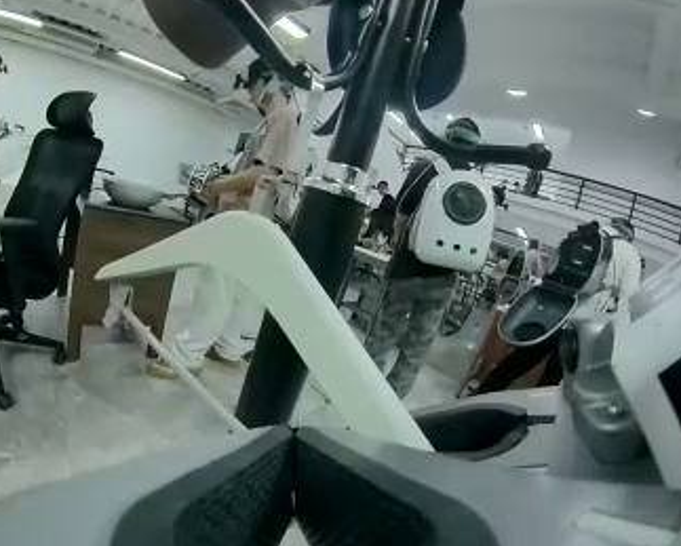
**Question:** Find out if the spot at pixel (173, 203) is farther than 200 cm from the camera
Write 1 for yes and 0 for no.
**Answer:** 0

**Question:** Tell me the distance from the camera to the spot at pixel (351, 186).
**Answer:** The photo places the spot at pixel (351, 186) at a depth of 22 cm.

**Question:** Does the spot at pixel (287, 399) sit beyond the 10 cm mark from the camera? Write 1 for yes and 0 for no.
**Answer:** 1

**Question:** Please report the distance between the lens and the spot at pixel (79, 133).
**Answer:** Relative to the camera, the spot at pixel (79, 133) sits at a depth of 99 cm.

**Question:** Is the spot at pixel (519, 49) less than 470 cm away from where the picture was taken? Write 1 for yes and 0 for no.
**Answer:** 1

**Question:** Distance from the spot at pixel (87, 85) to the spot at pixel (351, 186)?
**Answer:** A string stretched from the spot at pixel (351, 186) to the spot at pixel (87, 85) would measure 554 cm.

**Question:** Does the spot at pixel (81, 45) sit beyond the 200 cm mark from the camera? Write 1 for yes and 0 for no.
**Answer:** 1

